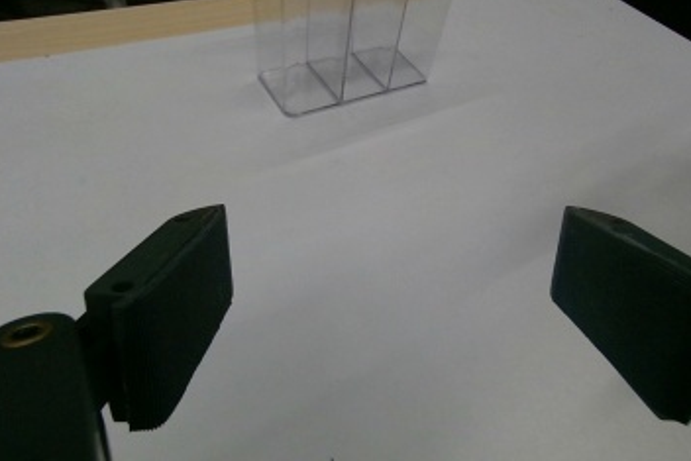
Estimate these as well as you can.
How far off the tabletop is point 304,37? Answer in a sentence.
Measured up from the tabletop, point 304,37 is at 5.8 cm.
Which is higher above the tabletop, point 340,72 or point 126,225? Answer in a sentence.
Of point 340,72 and point 126,225, point 340,72 is higher.
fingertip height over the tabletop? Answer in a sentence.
The fingertips are 11.1 cm off the tabletop.
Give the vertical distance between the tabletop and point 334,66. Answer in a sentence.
Measured up from the tabletop, point 334,66 is at 3.3 cm.
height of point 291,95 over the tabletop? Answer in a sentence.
Relative to the tabletop, the height of point 291,95 is 1.7 cm.
